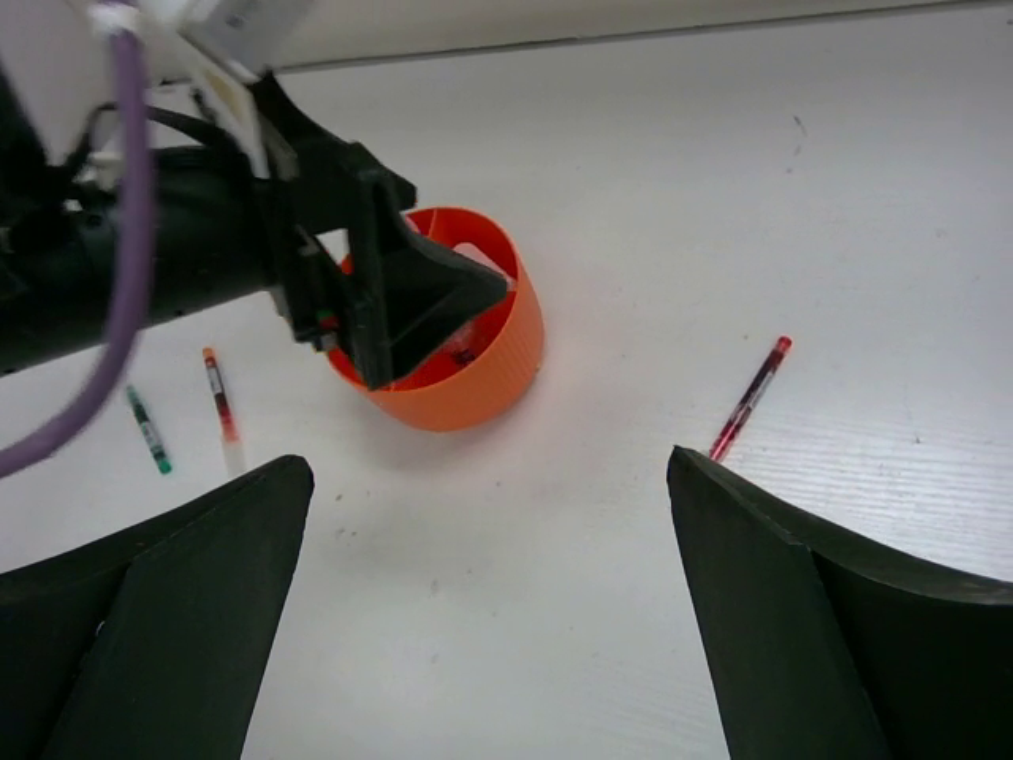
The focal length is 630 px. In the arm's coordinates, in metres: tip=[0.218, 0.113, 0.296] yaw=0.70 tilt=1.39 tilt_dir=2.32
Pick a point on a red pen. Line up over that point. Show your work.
Red pen: pixel (776, 357)
Spot straight below the gripper: (634, 627)
Error right in the picture ≈ 0.116 m
Error up in the picture ≈ 0.167 m
Picture right, in the arm's axes = (cos(yaw), sin(yaw)) = (cos(0.70), sin(0.70)) = (0.765, 0.644)
Picture up, in the arm's axes = (-sin(yaw), cos(yaw)) = (-0.644, 0.765)
Move = error right · picture right + error up · picture up = 0.116 · (0.765, 0.644) + 0.167 · (-0.644, 0.765) = (-0.019, 0.202) m
New position = tip + move = (0.218, 0.113) + (-0.019, 0.202) = (0.199, 0.315) m
Distance to move = √((-0.019)² + 0.202²) = 0.203 m
Lined up before moving (within 0.02 m)? 0.203 ≥ 0.02, so no
